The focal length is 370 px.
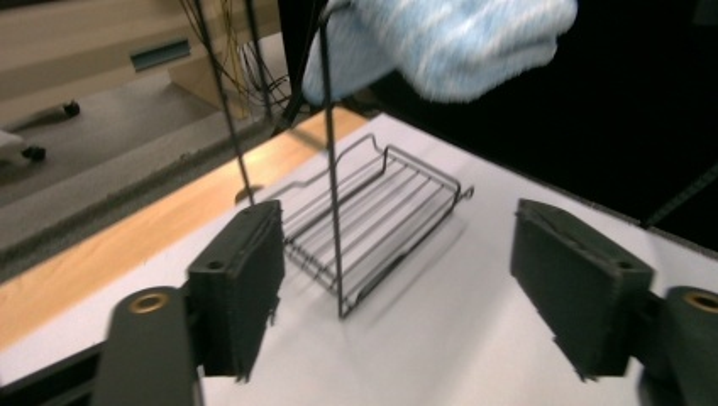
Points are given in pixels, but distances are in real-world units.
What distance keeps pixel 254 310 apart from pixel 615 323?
0.230 ft

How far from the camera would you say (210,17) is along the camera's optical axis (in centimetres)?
133.2

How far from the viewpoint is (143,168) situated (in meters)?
1.400

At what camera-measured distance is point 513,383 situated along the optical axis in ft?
0.981

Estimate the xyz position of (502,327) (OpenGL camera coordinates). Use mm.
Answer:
(133, -115, -335)

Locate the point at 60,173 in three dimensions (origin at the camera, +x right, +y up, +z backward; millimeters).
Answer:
(-1112, 109, -1357)

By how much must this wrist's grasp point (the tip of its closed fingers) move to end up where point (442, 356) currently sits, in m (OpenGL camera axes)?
(0.062, -0.125, -0.201)

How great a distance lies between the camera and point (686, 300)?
2.42 inches

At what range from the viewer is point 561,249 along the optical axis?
0.078m

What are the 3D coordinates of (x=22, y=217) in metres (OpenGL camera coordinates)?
(-1.104, -0.049, -1.199)

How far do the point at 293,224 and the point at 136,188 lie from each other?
3.806 ft

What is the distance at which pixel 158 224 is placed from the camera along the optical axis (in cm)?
43.6

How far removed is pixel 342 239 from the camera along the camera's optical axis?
0.406 meters

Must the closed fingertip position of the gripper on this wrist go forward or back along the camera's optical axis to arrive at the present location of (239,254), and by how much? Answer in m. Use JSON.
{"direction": "back", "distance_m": 0.039}

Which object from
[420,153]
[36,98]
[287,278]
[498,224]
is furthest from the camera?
[36,98]

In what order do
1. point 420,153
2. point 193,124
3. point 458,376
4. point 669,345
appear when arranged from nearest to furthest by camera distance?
point 669,345
point 458,376
point 420,153
point 193,124

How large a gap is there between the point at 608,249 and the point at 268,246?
72 mm

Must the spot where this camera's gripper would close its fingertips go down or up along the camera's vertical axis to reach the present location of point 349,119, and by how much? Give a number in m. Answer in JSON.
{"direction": "up", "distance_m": 0.147}

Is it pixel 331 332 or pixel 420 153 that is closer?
pixel 331 332

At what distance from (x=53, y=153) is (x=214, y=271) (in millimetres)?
1827

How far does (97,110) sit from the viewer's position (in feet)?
5.503

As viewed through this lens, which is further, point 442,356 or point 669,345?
point 442,356

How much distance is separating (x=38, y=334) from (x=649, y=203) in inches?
59.59

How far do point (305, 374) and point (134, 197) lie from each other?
1253 millimetres

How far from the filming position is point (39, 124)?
157.6 centimetres

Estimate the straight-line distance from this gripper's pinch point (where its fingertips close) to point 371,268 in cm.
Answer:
27.4
